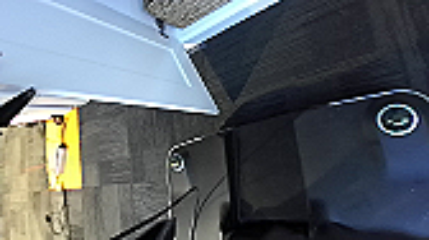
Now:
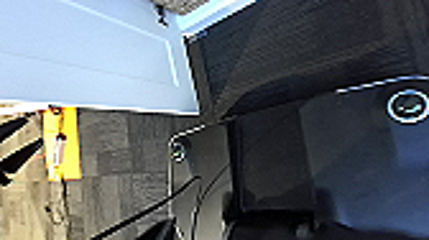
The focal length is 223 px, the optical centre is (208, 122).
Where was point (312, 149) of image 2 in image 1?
[306, 160]
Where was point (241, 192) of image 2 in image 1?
[238, 203]
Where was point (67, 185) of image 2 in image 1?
[67, 195]
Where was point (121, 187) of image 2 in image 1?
[121, 197]
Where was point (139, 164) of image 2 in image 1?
[139, 174]
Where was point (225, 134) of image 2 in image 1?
[223, 145]
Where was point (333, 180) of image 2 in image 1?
[326, 190]
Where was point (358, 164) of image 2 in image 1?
[351, 175]
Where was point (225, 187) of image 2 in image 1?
[223, 198]
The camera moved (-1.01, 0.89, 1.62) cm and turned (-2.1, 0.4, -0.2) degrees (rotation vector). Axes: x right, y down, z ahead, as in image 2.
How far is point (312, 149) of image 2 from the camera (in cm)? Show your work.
Same point in image 1: (306, 160)
Lens distortion: small
Without the rotation = (306, 160) rotated by (2.1, -0.4, 0.2) degrees = (303, 152)
Disparity in x = 303 - 312 = -9 px, too small to triangulate
Depth by eye ≈ 46.2 cm
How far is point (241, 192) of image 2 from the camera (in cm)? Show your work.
Same point in image 1: (238, 203)
Lens distortion: small
Without the rotation = (238, 203) rotated by (2.1, -0.4, 0.2) degrees = (236, 194)
Disparity in x = 236 - 241 = -5 px, too small to triangulate
Depth by eye ≈ 56.8 cm
